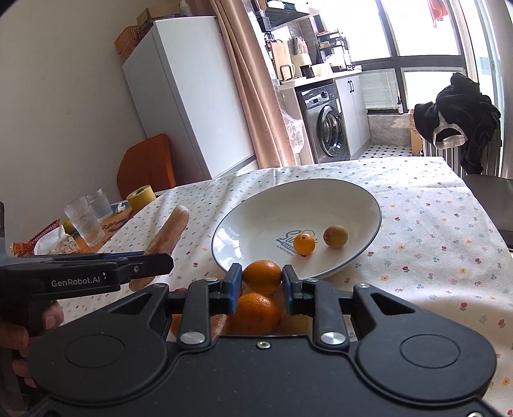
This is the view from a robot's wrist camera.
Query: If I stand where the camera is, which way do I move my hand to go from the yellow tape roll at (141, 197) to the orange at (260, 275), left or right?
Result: Right.
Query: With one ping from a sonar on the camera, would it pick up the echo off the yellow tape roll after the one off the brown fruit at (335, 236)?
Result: Yes.
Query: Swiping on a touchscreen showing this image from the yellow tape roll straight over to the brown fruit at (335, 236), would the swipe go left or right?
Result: Right.
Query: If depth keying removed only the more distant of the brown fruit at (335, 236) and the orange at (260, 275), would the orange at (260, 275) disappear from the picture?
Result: No.
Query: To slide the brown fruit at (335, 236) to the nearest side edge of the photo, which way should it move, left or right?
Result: Right.
